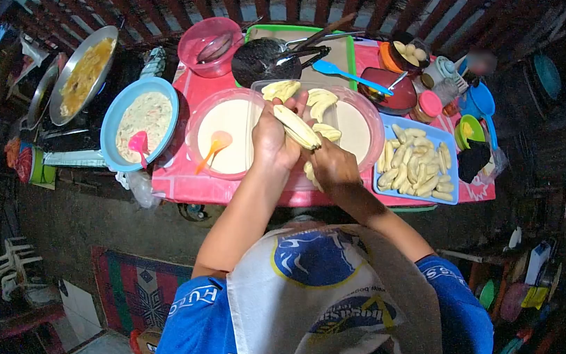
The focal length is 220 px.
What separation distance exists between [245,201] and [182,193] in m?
0.375

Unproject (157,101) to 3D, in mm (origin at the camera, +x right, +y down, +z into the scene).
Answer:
(-386, -231, 551)

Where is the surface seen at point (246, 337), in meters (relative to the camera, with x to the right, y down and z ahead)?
(-0.032, 0.145, 0.152)

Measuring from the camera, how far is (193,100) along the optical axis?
0.617m

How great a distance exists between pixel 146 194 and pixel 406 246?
695 millimetres

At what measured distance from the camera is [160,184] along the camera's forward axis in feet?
1.806

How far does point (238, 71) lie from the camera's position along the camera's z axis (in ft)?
1.943

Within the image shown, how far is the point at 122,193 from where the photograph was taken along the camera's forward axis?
4.200ft

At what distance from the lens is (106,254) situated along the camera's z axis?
1245mm

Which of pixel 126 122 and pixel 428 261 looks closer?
pixel 428 261

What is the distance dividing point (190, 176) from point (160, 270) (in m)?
1.174

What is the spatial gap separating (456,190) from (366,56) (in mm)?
545

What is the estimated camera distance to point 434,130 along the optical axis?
1.910ft

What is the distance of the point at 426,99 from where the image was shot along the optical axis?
51.1 centimetres

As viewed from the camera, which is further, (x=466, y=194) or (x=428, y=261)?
(x=466, y=194)

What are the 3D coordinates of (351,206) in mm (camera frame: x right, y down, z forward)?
(103, 44, 312)

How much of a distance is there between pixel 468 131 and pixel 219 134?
0.868m

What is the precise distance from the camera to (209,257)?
30.1cm

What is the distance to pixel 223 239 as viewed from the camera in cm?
29.4

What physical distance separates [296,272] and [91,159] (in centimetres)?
87.4
